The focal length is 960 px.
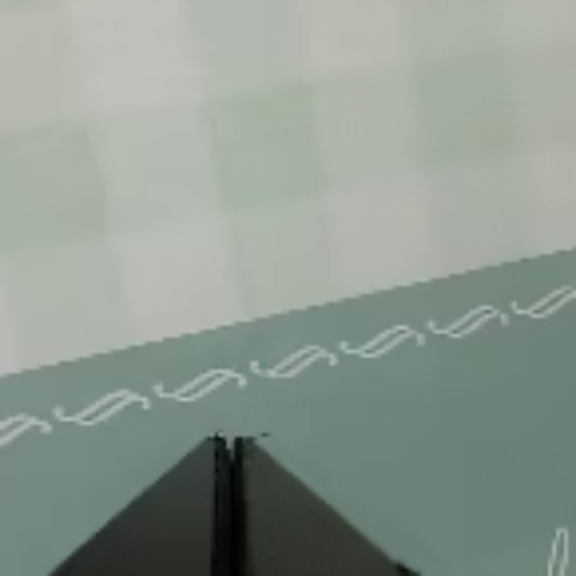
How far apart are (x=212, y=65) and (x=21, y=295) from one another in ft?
0.335

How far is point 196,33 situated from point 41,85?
2.19 inches

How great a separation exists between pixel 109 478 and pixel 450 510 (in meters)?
0.129

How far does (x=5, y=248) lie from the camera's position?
1.023 feet

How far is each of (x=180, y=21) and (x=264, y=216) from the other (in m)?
0.072

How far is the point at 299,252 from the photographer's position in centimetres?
34.1

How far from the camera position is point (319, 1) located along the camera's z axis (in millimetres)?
341

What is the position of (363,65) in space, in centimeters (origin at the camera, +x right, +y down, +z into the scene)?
(2.7, -8.0, 34.6)

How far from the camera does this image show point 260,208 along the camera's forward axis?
33.6 centimetres

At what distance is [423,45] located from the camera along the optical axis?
352 millimetres

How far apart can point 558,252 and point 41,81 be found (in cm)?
20.1

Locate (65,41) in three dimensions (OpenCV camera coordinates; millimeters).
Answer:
(-74, -82, 316)

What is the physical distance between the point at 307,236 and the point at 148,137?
66 millimetres

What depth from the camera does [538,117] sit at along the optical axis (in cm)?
36.7

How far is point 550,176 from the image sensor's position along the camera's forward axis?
36.9 centimetres

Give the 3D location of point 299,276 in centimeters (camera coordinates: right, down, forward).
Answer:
(0.4, -0.4, 34.1)

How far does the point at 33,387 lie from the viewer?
315 mm

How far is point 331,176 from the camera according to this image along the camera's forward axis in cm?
34.4
